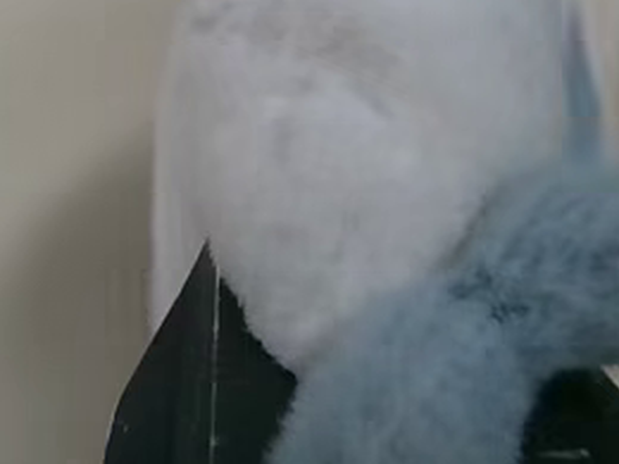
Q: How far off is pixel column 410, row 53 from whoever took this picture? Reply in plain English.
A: I'd estimate 0.076 metres.
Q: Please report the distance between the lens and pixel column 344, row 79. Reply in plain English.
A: That's 0.075 metres.
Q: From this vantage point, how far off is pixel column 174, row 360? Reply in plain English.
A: It's 0.069 metres away.
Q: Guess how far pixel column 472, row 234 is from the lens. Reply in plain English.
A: Estimated at 0.068 metres.
